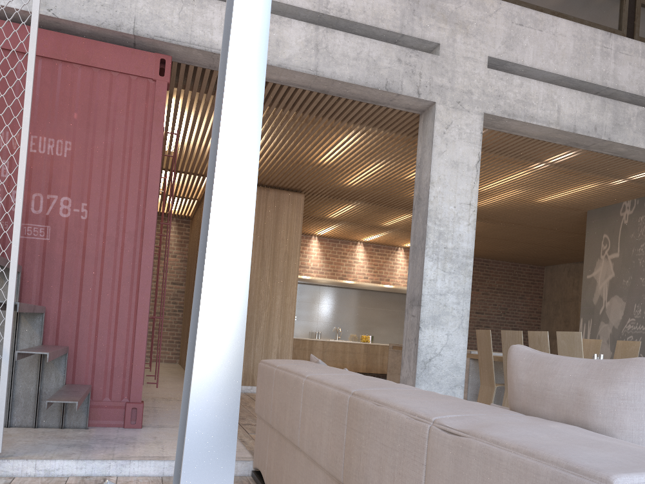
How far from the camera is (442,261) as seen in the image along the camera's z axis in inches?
213

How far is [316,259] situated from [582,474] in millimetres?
12362

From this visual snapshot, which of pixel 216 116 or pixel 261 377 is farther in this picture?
pixel 261 377

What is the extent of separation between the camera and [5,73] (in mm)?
4587

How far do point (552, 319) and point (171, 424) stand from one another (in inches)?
483

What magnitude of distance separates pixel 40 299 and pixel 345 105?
3333mm

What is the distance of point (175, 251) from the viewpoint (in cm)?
1236

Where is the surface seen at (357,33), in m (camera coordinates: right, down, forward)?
(0.33, -1.93, 5.62)

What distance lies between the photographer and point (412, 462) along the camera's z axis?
4.98ft

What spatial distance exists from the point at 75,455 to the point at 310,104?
13.1 ft

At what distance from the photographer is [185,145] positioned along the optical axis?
7.66 metres

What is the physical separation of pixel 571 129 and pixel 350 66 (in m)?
2.44

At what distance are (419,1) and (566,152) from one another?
244 cm

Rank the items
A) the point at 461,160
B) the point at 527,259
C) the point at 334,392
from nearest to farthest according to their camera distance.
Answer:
the point at 334,392, the point at 461,160, the point at 527,259

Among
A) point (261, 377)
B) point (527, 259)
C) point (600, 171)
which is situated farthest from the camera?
point (527, 259)

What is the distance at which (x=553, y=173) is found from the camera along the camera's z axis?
7412 mm

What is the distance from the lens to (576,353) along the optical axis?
5.12m

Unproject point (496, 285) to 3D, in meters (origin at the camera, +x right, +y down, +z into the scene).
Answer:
(4.54, 1.14, 14.71)

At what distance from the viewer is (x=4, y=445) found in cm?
355

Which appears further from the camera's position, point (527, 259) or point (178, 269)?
point (527, 259)

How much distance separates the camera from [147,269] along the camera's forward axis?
468cm

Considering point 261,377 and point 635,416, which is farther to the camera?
point 261,377

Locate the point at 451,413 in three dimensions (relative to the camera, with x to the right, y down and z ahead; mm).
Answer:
(366, 483, 1552)
